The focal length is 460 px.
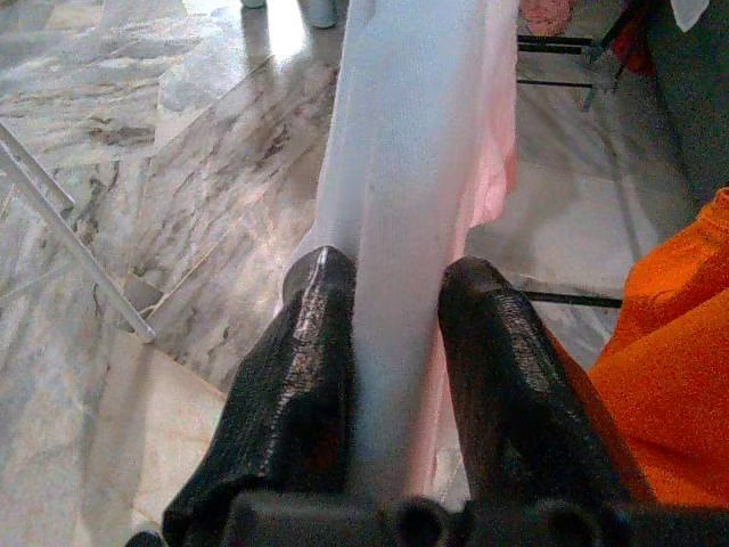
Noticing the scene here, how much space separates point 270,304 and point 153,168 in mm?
479

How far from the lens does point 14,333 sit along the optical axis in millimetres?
876

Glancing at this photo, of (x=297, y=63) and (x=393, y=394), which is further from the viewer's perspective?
(x=297, y=63)

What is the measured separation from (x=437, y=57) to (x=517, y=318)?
0.157ft

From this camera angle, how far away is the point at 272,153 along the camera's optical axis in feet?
3.53

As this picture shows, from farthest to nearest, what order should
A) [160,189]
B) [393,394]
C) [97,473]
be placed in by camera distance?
[160,189], [97,473], [393,394]

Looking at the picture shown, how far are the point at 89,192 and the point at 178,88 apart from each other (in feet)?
1.22

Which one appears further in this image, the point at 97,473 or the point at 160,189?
the point at 160,189

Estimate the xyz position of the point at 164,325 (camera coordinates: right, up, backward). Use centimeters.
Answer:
(-37.9, -10.0, -86.6)

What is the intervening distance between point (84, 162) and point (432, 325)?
125.1cm

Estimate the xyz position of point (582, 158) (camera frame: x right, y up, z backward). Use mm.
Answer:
(483, 253, -1036)

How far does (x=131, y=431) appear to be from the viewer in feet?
2.53

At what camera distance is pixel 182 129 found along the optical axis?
44.68 inches

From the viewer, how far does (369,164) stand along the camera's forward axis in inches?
3.30

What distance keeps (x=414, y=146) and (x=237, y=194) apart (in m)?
0.99

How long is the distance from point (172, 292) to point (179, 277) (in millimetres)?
33

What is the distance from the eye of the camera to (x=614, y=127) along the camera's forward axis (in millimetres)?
1081

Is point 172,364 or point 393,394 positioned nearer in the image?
point 393,394

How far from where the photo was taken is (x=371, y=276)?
7.8 cm

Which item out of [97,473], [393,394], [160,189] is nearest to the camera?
[393,394]

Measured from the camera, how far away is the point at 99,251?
0.96 meters

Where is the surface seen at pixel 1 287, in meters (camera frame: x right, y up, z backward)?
(-0.733, -0.031, -0.927)

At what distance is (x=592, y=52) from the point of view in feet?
3.92
